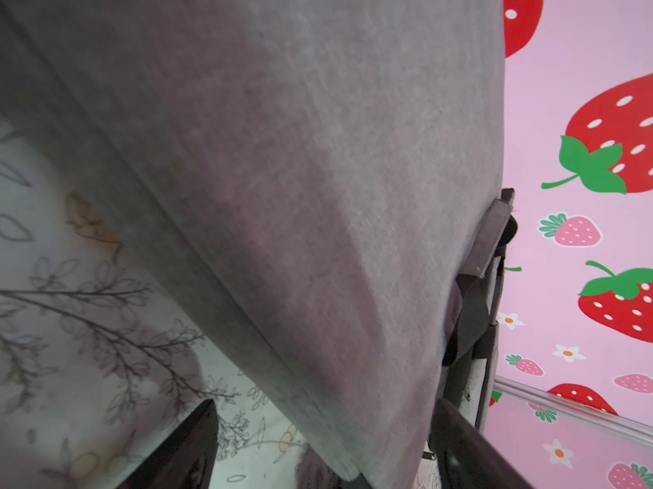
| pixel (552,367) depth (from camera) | 72.5 centimeters. |
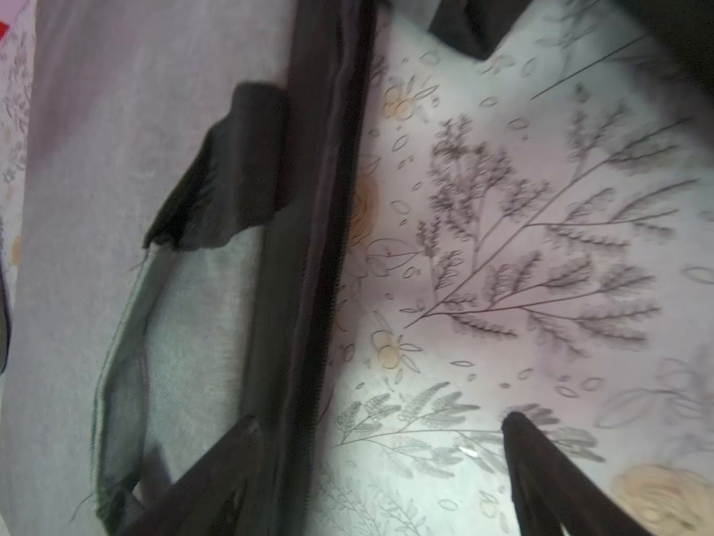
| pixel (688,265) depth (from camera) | 8.9 centimeters. |
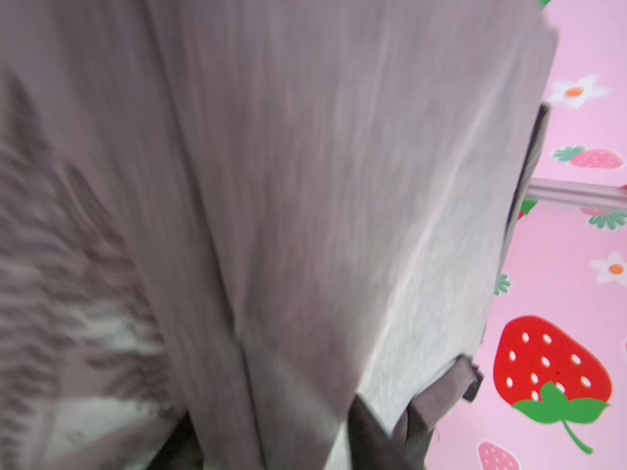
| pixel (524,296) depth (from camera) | 63.9 centimeters. |
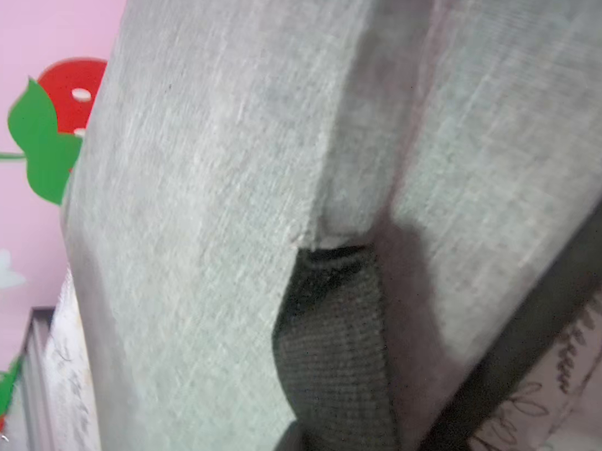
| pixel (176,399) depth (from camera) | 14.8 centimeters. |
